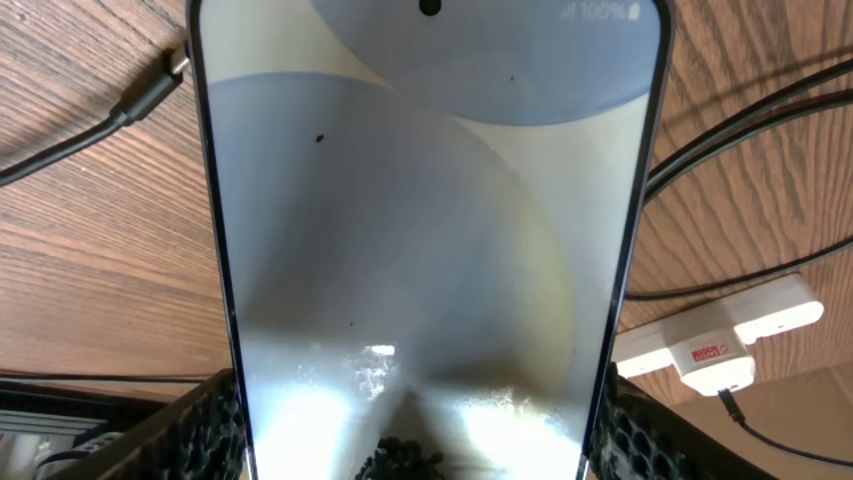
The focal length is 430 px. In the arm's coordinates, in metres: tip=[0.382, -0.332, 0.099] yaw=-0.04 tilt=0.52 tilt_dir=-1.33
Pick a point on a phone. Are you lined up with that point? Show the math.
Phone: pixel (428, 127)
Going straight down, the gripper lands at: (423, 394)
Offset right in the picture ≈ 0.005 m
Offset up in the picture ≈ 0.051 m
Picture right, in the arm's axes = (cos(yaw), sin(yaw)) = (cos(-0.04), sin(-0.04)) = (0.999, -0.040)
Picture up, in the arm's axes = (-sin(yaw), cos(yaw)) = (0.040, 0.999)
Move = offset right × picture right + offset up × picture up = 0.005 × (0.999, -0.040) + 0.051 × (0.040, 0.999) = (0.007, 0.051) m
New position = tip + move = (0.382, -0.332) + (0.007, 0.051) = (0.389, -0.281) m
Length of the move = √(0.007² + 0.051²) = 0.051 m
Lined up (within 0.02 m)? 0.051 ≥ 0.02, so no
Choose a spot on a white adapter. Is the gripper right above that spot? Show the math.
White adapter: pixel (697, 339)
Going straight down, the gripper lands at: (423, 394)
Offset right in the picture ≈ 0.219 m
Offset up in the picture ≈ -0.207 m, ignoring height (the point only appears above the landing spot because of the viewpoint)
Picture right, in the arm's axes = (cos(yaw), sin(yaw)) = (cos(-0.04), sin(-0.04)) = (0.999, -0.040)
Picture up, in the arm's axes = (-sin(yaw), cos(yaw)) = (0.040, 0.999)
Move = offset right × picture right + offset up × picture up = 0.219 × (0.999, -0.040) + (-0.207) × (0.040, 0.999) = (0.211, -0.216) m
New position = tip + move = (0.382, -0.332) + (0.211, -0.216) = (0.593, -0.548) m
Length of the move = √(0.211² + (-0.216)²) = 0.302 m
Lined up (within 0.02 m)? 0.302 ≥ 0.02, so no
